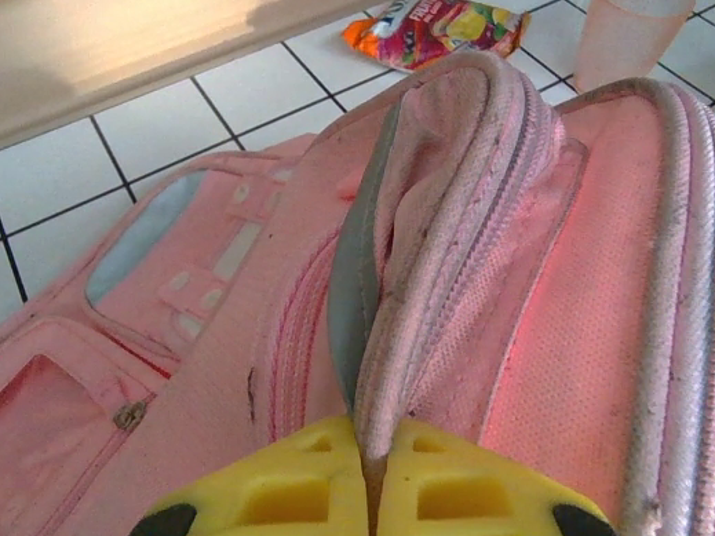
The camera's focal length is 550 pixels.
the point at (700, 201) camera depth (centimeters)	9.6
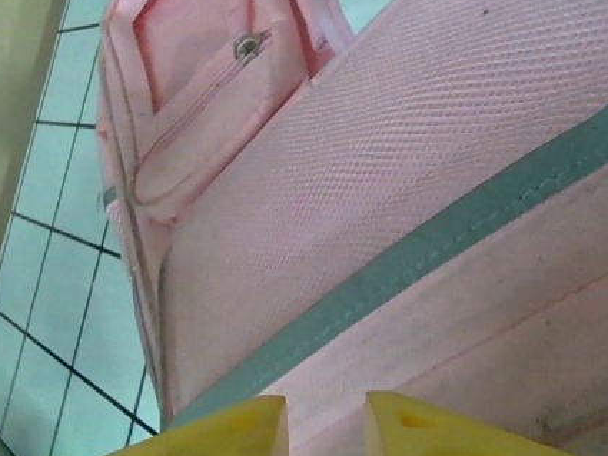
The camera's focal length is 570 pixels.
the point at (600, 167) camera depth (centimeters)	10.8
